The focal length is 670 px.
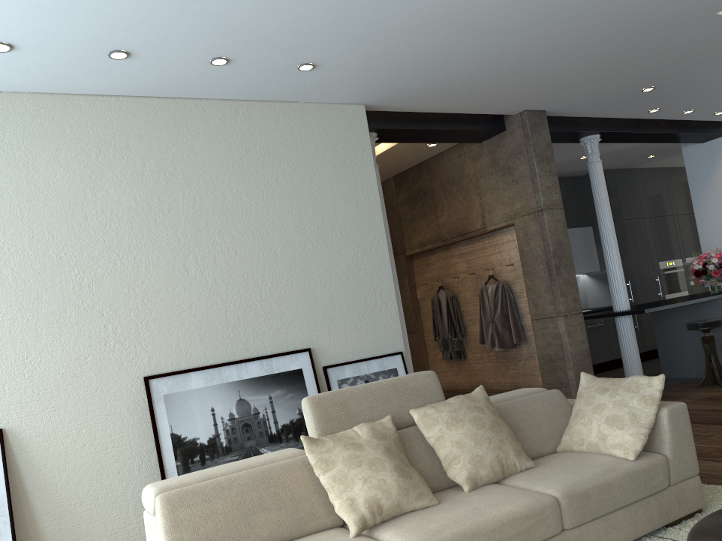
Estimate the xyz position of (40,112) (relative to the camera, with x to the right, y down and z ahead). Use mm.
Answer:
(-2003, -989, 4169)

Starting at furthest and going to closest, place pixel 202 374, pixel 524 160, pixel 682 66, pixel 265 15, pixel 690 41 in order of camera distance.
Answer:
pixel 524 160 > pixel 682 66 > pixel 690 41 > pixel 202 374 > pixel 265 15

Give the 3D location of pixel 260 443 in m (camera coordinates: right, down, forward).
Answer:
(-0.67, 1.15, 4.43)

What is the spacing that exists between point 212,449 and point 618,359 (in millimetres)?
7259

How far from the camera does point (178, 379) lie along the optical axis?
4315mm

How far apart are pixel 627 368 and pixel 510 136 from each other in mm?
2854

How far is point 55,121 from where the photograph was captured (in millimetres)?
4208

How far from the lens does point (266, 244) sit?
4.79 m

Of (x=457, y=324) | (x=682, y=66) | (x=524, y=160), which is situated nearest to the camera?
(x=682, y=66)

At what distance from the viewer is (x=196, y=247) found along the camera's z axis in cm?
453

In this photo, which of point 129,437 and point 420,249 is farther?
point 420,249

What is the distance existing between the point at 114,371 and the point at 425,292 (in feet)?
15.2

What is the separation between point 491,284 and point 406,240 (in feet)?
4.84

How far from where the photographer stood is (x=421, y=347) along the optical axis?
8200 mm

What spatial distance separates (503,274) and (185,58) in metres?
4.06

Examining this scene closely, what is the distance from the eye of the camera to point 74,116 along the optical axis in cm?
427

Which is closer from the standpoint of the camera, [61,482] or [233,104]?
[61,482]

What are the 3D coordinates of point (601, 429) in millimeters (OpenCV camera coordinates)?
(1231, 814, 3396)

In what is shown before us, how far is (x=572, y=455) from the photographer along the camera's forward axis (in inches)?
138

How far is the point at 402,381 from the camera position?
347cm

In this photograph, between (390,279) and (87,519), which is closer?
(87,519)

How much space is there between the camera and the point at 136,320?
4.27 m

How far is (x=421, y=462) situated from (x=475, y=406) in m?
0.42
